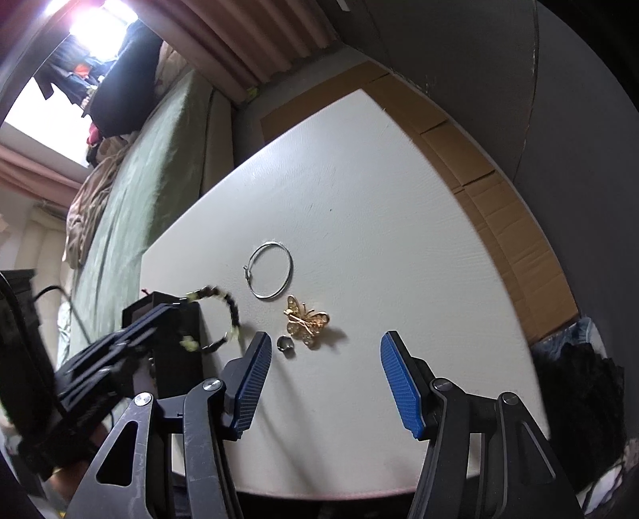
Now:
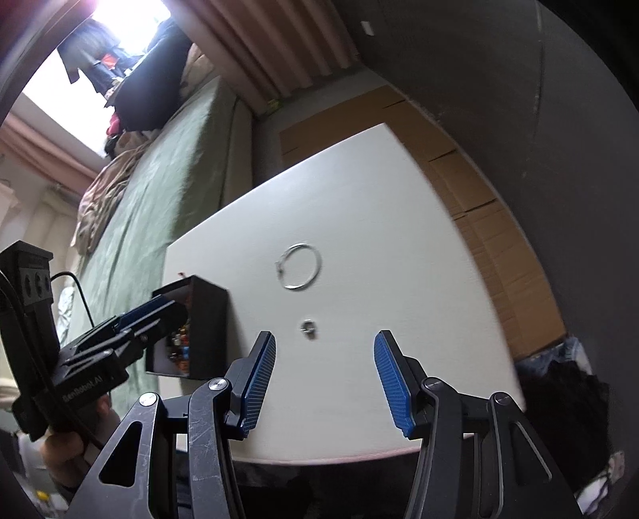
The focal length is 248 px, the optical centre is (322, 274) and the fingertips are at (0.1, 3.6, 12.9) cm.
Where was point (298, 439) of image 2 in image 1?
[287, 471]
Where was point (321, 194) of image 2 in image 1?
[291, 178]
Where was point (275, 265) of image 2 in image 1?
[244, 270]
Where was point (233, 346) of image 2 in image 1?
[208, 365]
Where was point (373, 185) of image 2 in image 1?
[353, 160]
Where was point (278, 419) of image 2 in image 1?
[264, 449]
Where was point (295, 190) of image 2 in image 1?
[262, 177]
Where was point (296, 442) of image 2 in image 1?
[286, 475]
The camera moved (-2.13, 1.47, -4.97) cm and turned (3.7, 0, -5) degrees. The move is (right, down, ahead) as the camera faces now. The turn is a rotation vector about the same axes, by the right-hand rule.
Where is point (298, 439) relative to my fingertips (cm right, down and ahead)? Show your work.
In image 1: (287, 471)
Lens distortion: too large to triangulate
Depth by eye ≈ 19.1 cm
Right of the camera ≈ -2.1 cm
Down from the camera ≈ 15.2 cm
Offset = (right, down, depth) - fingertips = (-2.1, 15.2, 19.1) - (0.1, 3.6, 12.9) = (-2.2, 11.6, 6.2) cm
Would the fingertips close on that exact spot? no
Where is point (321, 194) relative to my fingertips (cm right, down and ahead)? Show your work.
In image 1: (291, 178)
Lens distortion: small
Corrected for the turn = (291, 178) rotated by (-3.7, 0, 5) degrees = (299, 194)
Disparity in x = 299 - 321 = -22 px
Pixels from centre = 299 - 322 = -23 px
Depth = (focal length · move right - pixels from centre · move ahead) / disparity = (248 · (-2.13) - (-23) · (-4.97)) / (-22) = (-528.24 - 114.31) / (-22) = -642.55 / (-22) = 29.2 cm
Right of the camera ≈ -0.1 cm
Down from the camera ≈ -9.8 cm
Offset = (right, down, depth) - fingertips = (-0.1, -9.8, 29.2) - (0.1, 3.6, 12.9) = (-0.2, -13.4, 16.3) cm
Would the fingertips close on that exact spot? no
